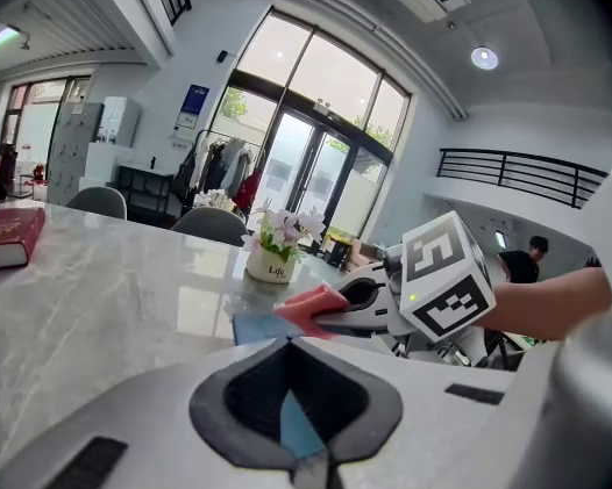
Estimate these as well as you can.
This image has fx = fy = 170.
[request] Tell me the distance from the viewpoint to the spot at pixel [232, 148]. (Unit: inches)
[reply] I'd estimate 87.5 in.
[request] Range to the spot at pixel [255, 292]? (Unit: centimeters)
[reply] Maybe 35.8 cm.
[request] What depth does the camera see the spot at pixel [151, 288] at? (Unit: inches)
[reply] The camera is 8.9 in from the spot at pixel [151, 288].
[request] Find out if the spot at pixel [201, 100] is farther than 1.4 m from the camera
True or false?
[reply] True.
